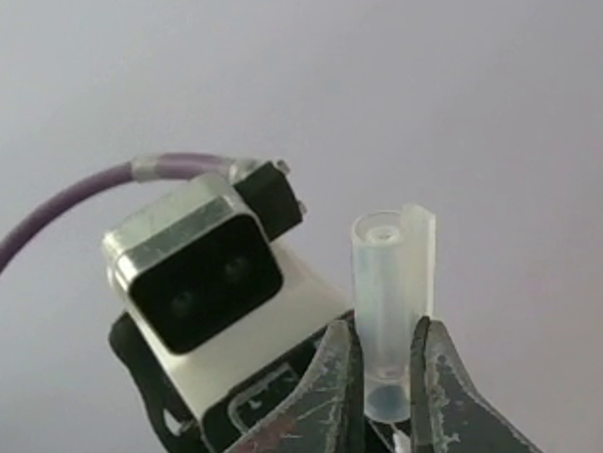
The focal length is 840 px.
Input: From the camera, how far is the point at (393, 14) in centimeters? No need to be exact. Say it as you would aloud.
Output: eighty-six centimetres
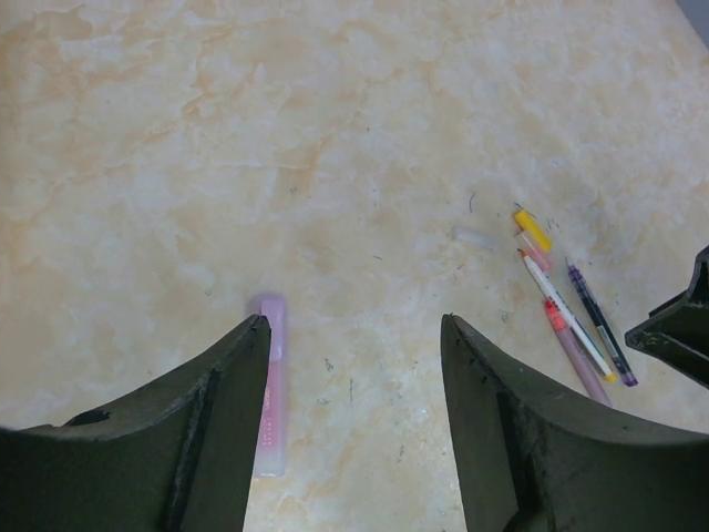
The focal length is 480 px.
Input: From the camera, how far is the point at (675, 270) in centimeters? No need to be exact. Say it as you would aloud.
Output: forty-seven centimetres
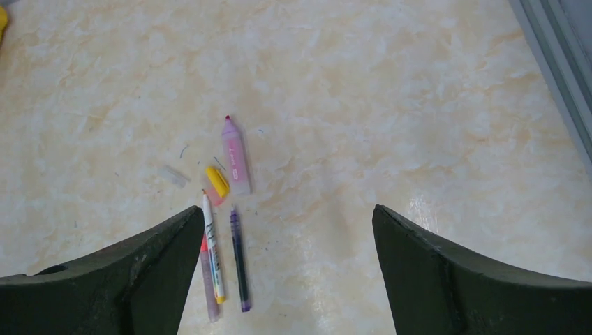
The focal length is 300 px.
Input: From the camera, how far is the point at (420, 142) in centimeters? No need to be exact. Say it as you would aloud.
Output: thirty-three centimetres
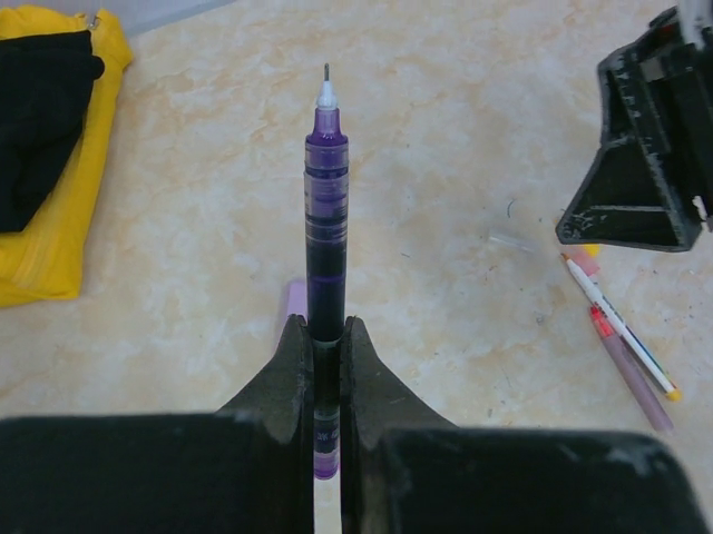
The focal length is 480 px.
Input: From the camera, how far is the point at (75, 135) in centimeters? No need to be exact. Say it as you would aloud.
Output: thirty-eight centimetres
